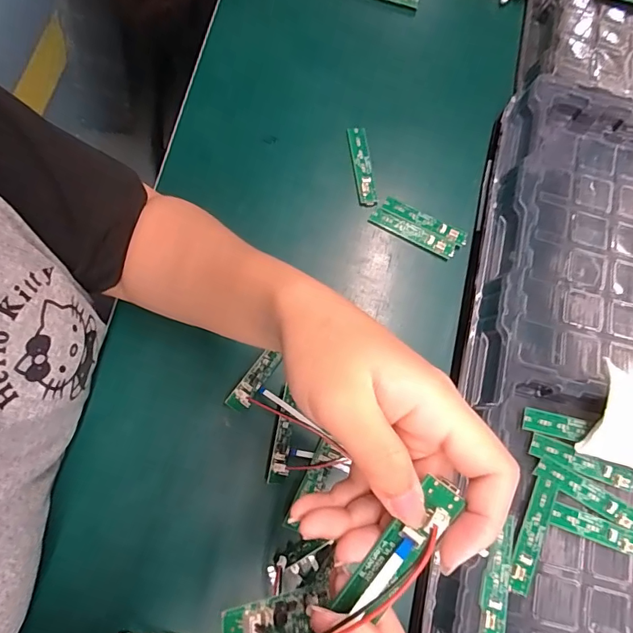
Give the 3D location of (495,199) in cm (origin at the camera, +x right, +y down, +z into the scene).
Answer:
(16.2, -10.4, 41.2)

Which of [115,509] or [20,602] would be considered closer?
[20,602]

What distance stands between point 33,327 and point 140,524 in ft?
0.61

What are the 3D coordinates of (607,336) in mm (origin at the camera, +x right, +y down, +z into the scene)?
(246, 19, 379)

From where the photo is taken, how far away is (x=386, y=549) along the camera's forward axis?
0.554 ft

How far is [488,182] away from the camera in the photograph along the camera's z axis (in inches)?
16.91

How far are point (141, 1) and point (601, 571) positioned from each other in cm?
93.7

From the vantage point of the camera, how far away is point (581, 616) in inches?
12.36

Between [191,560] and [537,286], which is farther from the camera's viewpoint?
[537,286]

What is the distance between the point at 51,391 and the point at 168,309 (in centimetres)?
9.0

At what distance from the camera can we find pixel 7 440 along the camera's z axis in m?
0.25

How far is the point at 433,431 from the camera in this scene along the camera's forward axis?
6.32 inches

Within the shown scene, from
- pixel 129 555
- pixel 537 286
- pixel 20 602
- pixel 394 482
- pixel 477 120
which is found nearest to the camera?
pixel 394 482

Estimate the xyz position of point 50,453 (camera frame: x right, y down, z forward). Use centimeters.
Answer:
(-18.3, 9.5, 29.6)

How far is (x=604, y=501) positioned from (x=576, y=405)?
0.07 meters

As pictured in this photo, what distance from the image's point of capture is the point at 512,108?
0.44 metres

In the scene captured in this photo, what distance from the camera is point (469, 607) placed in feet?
0.93

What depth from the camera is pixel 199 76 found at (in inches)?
18.38

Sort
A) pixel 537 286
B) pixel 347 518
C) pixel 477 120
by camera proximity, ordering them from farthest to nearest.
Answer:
pixel 477 120 → pixel 537 286 → pixel 347 518

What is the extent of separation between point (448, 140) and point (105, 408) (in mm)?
438

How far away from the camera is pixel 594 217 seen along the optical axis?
41.0 centimetres

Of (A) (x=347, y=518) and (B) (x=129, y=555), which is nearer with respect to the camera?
(A) (x=347, y=518)

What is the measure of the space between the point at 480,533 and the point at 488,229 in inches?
12.37
